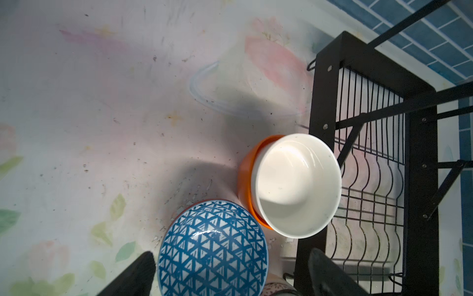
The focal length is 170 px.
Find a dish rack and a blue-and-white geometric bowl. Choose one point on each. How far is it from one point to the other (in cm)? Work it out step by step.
Dish rack: at (390, 97), depth ≈ 40.3 cm
Blue-and-white geometric bowl: at (212, 261), depth ≈ 21.6 cm
Offset across the image ≈ 48.9 cm
Depth offset = 40.3 − 21.6 = 18.7 cm
Straight-line distance = √(offset across the image² + depth offset²) = √(48.9² + 18.7²) = 52.4 cm
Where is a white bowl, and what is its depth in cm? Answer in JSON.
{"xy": [296, 176], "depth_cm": 22.7}
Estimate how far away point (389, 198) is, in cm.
37.4
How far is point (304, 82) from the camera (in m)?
0.331
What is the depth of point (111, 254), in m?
0.206
